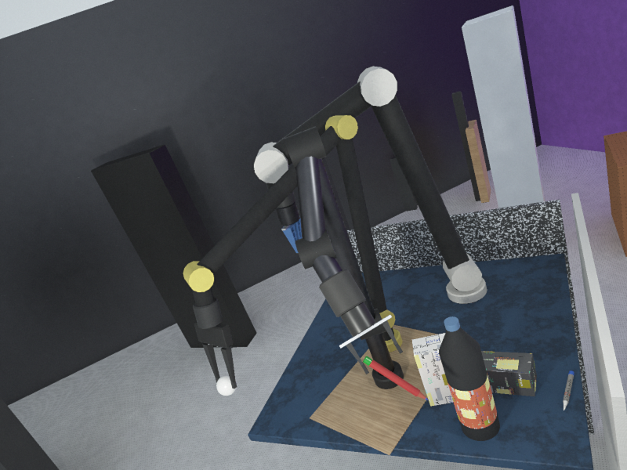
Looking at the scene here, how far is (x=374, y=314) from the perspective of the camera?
120.8 cm

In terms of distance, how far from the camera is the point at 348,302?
0.91 meters

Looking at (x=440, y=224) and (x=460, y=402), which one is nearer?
(x=460, y=402)

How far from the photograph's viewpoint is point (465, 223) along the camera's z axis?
5.390 ft

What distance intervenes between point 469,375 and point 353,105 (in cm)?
75.1

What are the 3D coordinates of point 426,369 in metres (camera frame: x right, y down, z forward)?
(0.279, 0.331, 1.130)

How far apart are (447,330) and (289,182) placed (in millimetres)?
517

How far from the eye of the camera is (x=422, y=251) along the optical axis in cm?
176.4

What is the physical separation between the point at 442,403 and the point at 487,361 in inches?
6.18

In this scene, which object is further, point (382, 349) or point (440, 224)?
point (440, 224)

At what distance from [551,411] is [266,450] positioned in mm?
1742

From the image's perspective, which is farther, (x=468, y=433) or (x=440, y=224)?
(x=440, y=224)

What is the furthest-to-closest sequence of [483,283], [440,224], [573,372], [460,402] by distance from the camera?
1. [483,283]
2. [440,224]
3. [573,372]
4. [460,402]

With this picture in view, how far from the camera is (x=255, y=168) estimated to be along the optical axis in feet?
4.28

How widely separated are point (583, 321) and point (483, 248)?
48.07 inches

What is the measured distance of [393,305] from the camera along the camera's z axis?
1.63 m

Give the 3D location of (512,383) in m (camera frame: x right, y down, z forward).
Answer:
(0.483, 0.360, 1.111)

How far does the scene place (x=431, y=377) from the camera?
1.14m

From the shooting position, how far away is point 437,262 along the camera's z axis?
1764mm

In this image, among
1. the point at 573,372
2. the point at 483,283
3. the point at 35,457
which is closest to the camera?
the point at 573,372

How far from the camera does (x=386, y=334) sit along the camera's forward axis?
1407mm

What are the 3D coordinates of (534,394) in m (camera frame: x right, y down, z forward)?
(0.533, 0.384, 1.103)

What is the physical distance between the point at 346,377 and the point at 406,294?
1.415ft
